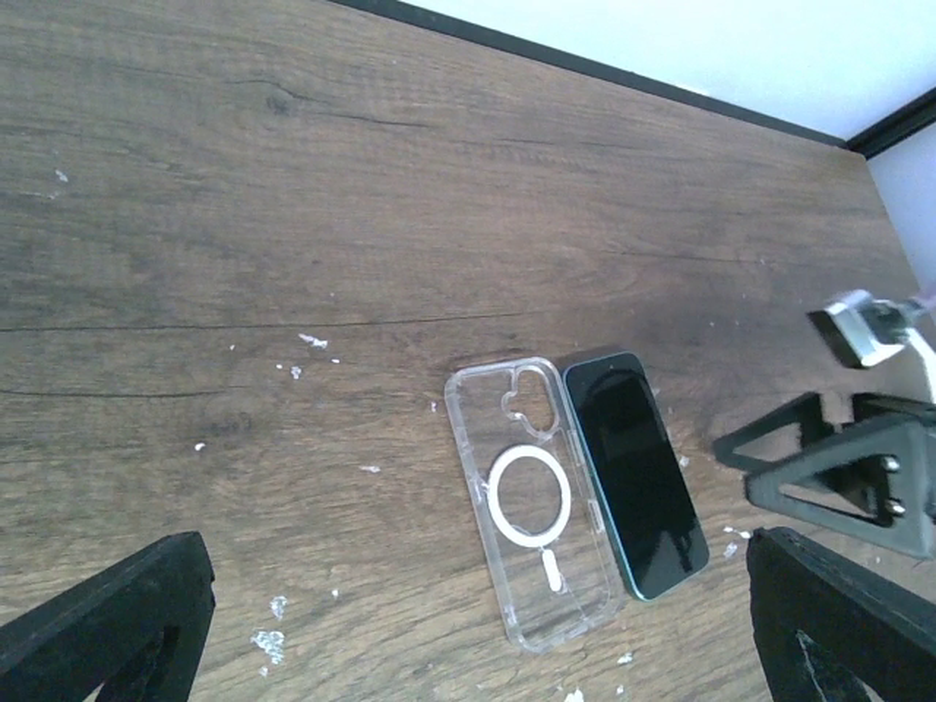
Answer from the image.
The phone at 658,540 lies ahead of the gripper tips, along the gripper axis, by 7.8in.
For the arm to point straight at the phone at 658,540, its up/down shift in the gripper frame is 7.0in down.
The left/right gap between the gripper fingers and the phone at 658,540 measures 4.4in to the right.
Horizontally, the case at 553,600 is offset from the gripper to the right.
